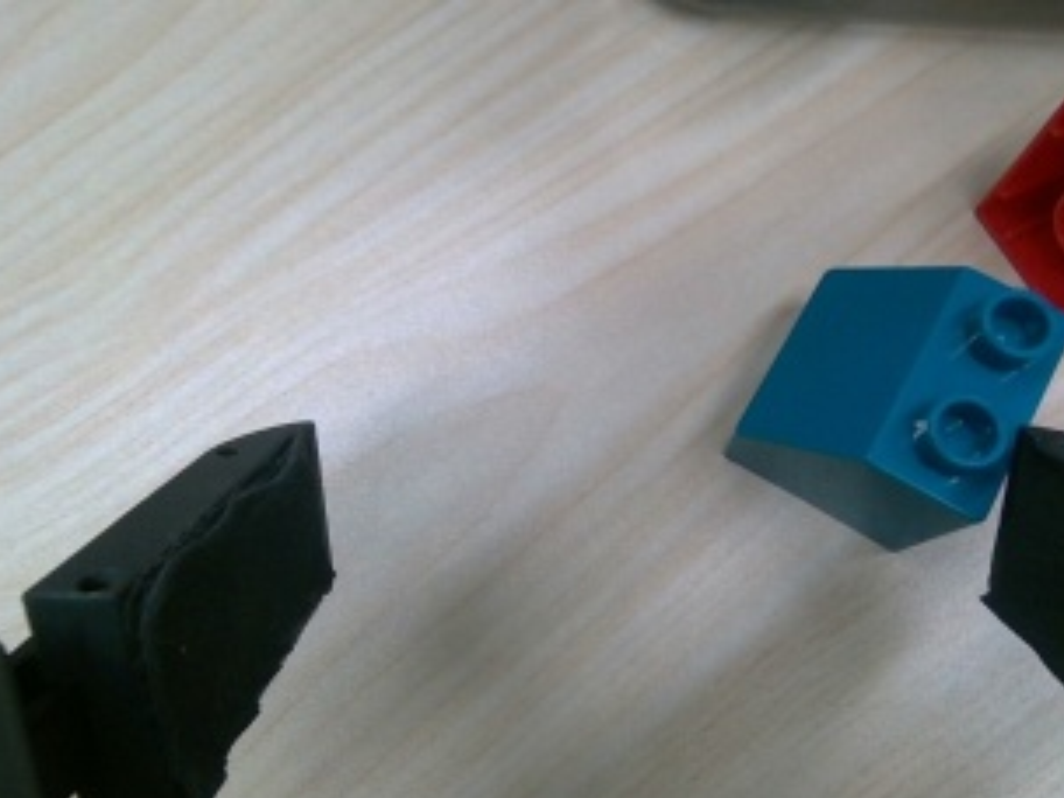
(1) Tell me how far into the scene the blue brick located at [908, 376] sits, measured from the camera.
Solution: About 3.9 in.
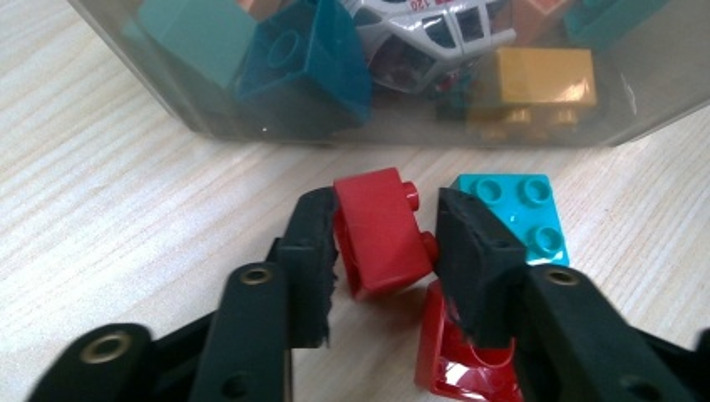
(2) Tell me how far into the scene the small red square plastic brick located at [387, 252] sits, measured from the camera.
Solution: About 3.6 in.
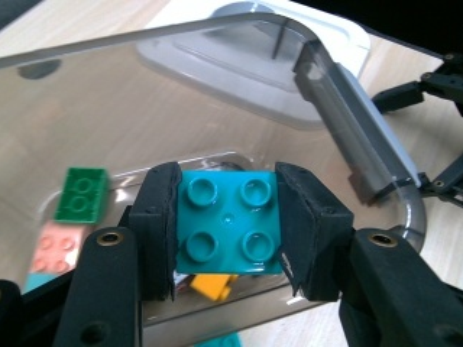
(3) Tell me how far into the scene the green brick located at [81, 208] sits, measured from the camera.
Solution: About 9.7 in.
